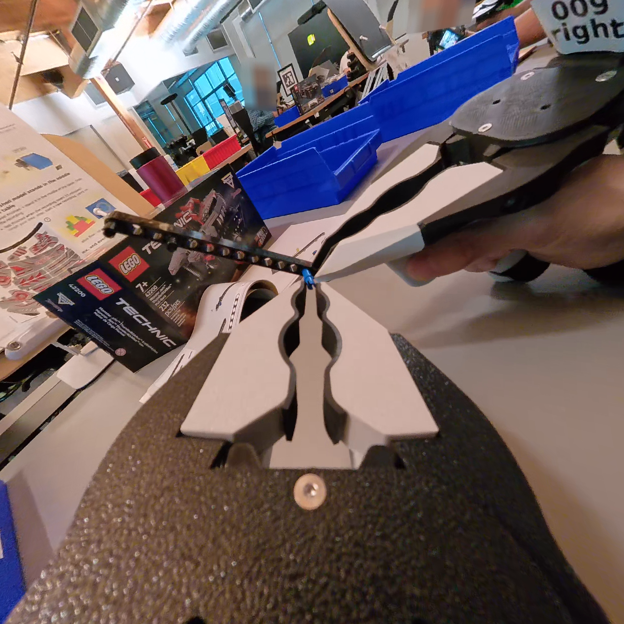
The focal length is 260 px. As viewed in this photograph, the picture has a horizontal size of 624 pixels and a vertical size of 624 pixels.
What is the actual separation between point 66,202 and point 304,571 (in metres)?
0.54

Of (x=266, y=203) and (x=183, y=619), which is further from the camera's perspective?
(x=266, y=203)

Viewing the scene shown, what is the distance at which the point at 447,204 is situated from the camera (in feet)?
0.40

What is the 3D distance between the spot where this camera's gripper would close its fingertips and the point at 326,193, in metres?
0.38

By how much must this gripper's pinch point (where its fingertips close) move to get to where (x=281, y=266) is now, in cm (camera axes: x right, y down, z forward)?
(-1.8, -1.2, 0.1)

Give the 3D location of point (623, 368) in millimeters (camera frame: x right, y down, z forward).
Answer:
(164, 30, 138)

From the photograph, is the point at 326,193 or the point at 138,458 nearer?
the point at 138,458

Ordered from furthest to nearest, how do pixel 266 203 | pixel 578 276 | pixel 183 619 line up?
1. pixel 266 203
2. pixel 578 276
3. pixel 183 619

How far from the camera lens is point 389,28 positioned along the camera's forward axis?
13.202 feet

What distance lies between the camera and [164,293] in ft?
1.09

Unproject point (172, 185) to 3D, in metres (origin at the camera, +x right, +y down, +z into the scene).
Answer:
(-0.282, -0.256, 0.528)

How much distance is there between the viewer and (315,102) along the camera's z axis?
3.00m

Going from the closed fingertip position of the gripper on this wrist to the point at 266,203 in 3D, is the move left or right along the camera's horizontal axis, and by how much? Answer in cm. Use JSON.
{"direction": "left", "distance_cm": 9.9}

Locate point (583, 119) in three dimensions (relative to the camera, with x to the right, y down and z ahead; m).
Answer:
(0.107, -0.076, 0.103)

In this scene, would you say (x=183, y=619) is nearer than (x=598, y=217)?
Yes

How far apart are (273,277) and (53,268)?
0.30 metres

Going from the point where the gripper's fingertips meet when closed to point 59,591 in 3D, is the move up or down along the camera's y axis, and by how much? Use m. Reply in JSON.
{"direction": "down", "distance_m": 0.058}

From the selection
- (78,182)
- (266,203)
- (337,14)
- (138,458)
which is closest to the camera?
(138,458)

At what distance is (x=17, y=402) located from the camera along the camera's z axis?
5.371ft

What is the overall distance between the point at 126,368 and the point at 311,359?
0.31 meters

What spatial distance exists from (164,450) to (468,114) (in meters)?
0.21

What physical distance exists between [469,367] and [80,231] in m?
0.52

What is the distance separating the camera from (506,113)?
0.13 m

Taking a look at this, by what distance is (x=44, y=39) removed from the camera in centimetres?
440.0

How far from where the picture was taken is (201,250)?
0.459 feet

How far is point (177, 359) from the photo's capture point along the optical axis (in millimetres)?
337

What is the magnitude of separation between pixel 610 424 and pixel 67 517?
0.39m
